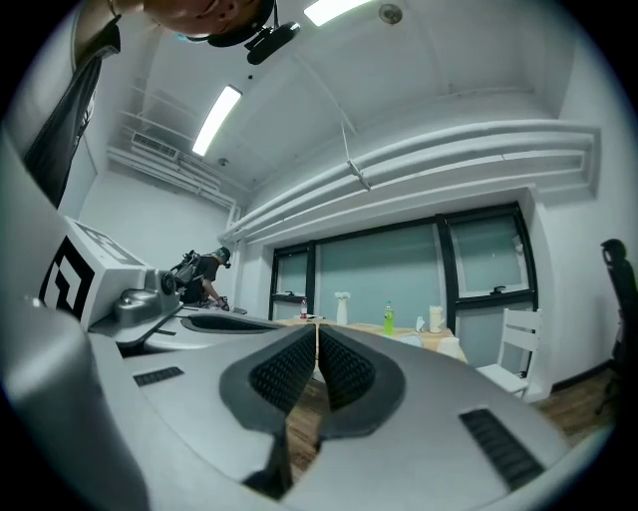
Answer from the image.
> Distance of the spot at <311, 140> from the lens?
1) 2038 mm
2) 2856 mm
1
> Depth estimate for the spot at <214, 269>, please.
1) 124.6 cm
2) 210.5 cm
1
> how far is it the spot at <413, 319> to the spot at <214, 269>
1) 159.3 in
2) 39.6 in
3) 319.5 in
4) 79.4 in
4
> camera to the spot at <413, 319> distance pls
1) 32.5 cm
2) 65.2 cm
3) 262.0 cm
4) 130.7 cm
4
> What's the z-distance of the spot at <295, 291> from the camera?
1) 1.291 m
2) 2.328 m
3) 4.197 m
2
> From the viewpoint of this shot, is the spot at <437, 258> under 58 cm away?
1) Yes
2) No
2
